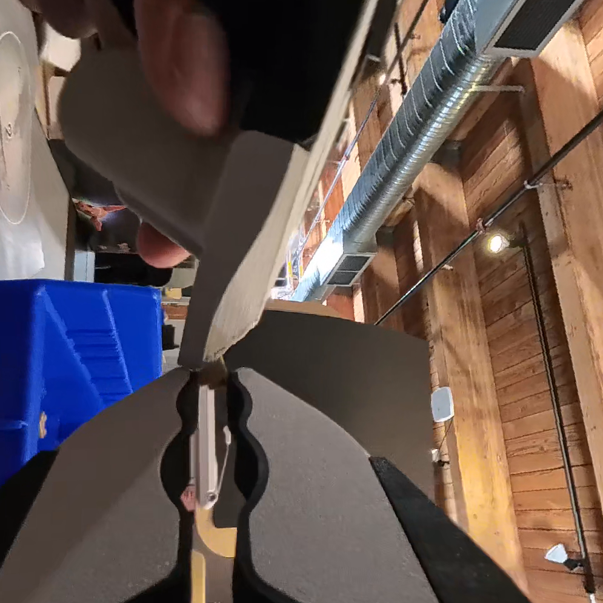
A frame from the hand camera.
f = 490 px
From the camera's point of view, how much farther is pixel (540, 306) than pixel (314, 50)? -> Approximately 3.57 m
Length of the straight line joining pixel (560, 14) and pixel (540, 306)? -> Approximately 1.62 m
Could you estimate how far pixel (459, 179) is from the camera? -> Approximately 4.76 m
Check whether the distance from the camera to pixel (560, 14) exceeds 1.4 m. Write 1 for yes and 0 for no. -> 1
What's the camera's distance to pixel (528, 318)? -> Approximately 3.79 m
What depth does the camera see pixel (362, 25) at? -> Approximately 0.11 m
